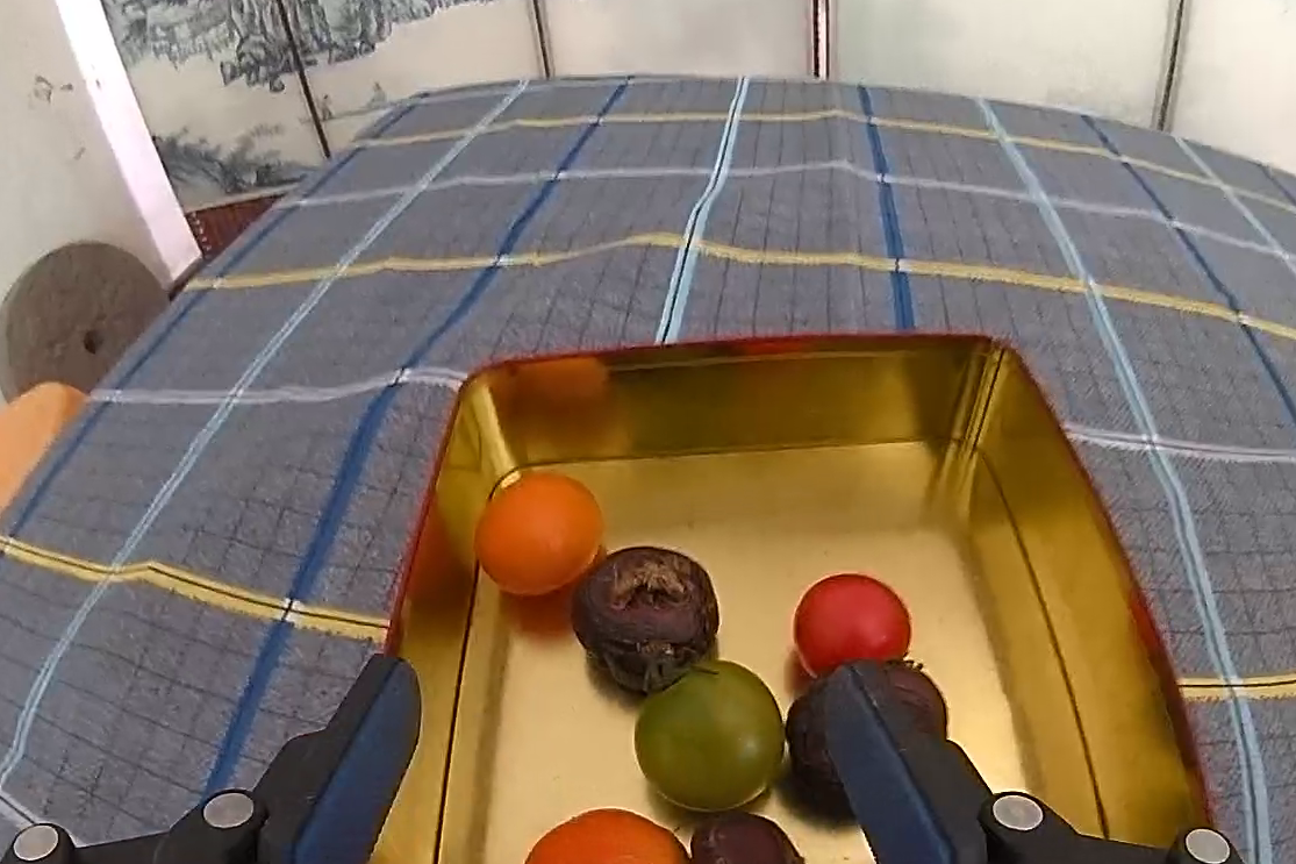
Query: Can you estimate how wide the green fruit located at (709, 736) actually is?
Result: 1.3 inches
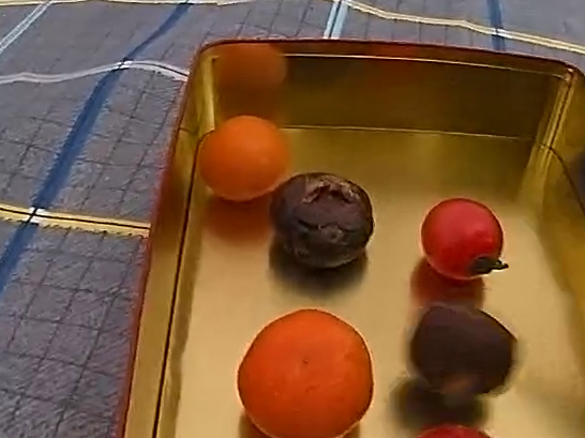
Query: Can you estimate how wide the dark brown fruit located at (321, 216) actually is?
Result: 1.5 inches
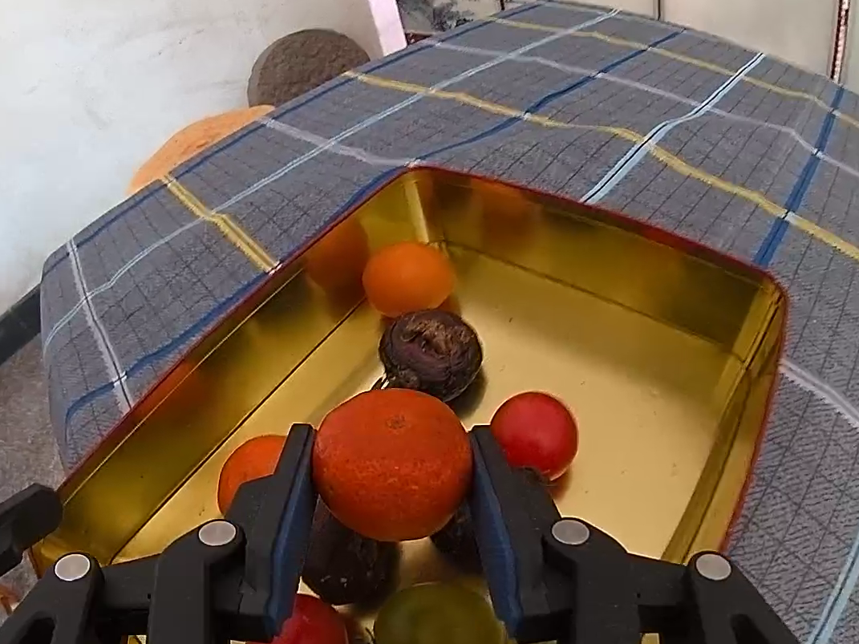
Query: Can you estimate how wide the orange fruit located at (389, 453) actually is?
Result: 1.3 inches
